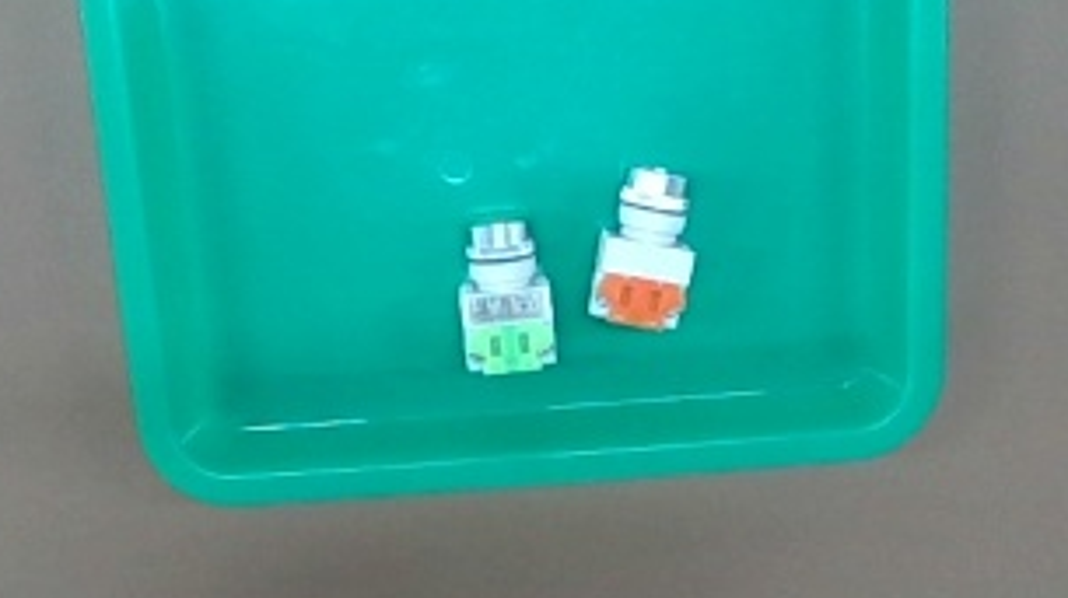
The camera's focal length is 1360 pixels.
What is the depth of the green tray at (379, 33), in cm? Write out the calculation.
True size ≈ 33.1 cm
Edge pixels: (103, 172), (942, 120)
Size in the image = √((942 − 103)² + (172 − 120)²) = 841 px
Distance from the camera = focal length × true size / size in the image = 1360 × 33.1 / 841 = 53.5 cm
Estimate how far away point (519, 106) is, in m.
0.557
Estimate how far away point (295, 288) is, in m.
0.570
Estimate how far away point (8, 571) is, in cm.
59.3
